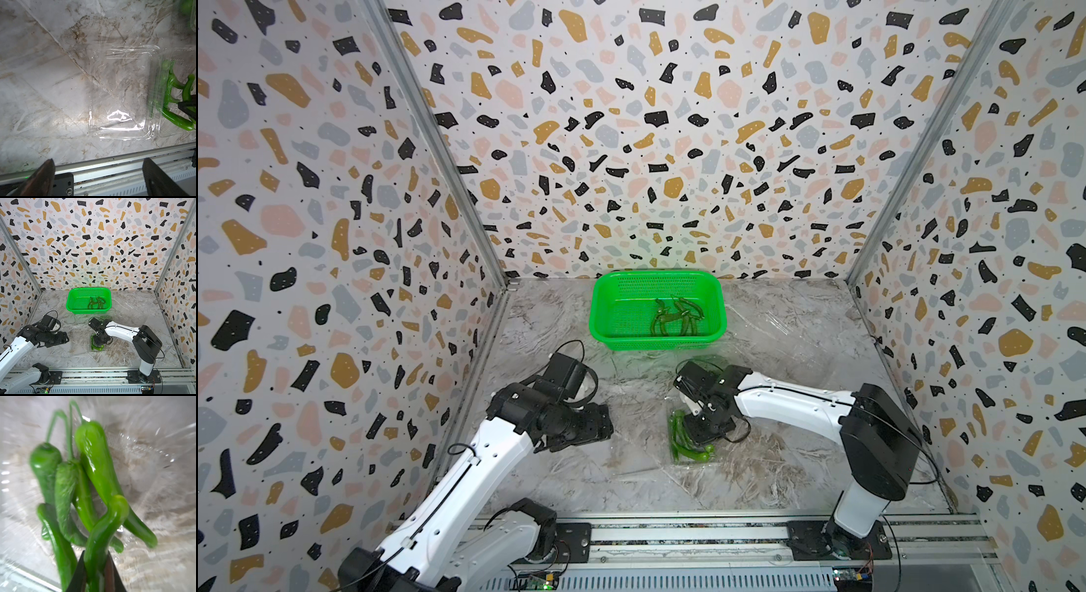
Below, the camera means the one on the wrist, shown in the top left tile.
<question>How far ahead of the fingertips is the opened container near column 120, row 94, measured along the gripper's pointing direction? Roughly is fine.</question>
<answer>0.16 meters.</answer>
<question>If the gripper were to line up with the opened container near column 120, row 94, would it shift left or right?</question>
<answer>Right.</answer>
